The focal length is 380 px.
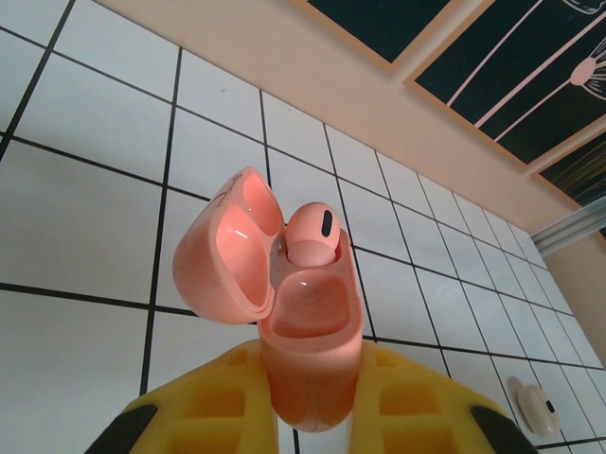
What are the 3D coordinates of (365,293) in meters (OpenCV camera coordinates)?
(0.063, 0.063, 0.367)

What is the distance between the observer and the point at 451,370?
0.385 m

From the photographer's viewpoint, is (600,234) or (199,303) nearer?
(199,303)

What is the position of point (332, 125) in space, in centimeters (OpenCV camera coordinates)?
(4.4, -14.3, 51.7)

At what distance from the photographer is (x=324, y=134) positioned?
491 mm

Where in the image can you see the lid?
(227, 251)

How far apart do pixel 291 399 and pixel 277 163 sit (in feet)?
1.108

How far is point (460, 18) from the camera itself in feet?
1.367

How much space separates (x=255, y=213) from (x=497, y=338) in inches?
19.21

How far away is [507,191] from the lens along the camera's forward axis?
69.7cm

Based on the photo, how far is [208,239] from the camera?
6.5cm

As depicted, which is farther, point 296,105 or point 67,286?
point 296,105

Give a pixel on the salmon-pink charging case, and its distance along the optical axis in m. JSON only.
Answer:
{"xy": [308, 326], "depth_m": 0.077}

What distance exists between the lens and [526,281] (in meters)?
0.661

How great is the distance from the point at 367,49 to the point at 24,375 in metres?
0.433

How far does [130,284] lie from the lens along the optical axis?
0.231 meters

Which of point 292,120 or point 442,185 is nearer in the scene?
point 292,120

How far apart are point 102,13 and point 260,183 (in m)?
0.358

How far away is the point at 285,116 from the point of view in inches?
17.92
